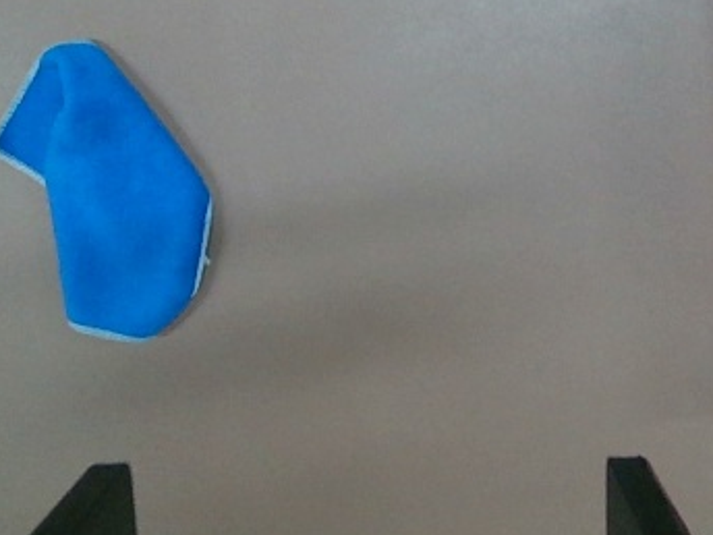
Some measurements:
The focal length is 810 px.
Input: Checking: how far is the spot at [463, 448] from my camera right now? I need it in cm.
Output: 67.4
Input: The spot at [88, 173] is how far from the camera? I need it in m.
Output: 0.636
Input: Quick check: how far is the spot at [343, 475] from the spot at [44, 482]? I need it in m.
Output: 0.255
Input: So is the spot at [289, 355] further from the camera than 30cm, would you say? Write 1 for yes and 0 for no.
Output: 1
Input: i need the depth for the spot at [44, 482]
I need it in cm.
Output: 72.6
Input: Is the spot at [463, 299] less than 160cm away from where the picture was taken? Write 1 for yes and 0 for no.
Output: 1
